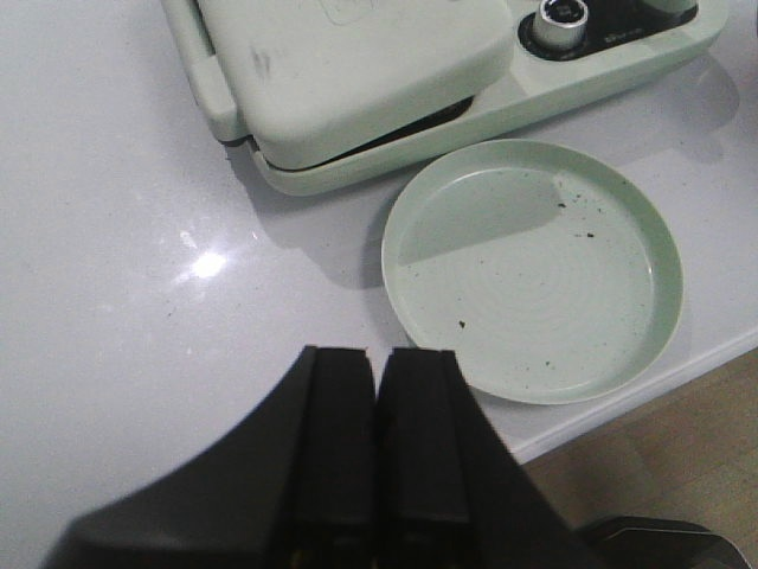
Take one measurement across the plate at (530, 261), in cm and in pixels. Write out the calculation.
Physical size ≈ 18.6 cm
Edge pixels: (412, 180), (654, 359)
Size in the image = √((654 - 412)² + (359 - 180)²) = 301 px
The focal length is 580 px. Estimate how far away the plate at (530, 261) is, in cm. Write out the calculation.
Depth = focal length × physical size / size in the image = 580 × 18.6 / 301 = 35.8 cm
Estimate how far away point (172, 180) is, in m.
0.42
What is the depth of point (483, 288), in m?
0.38
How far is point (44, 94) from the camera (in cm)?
46.0
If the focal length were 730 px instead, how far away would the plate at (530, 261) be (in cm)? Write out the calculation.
Depth = focal length × physical size / size in the image = 730 × 18.6 / 301 = 45.1 cm
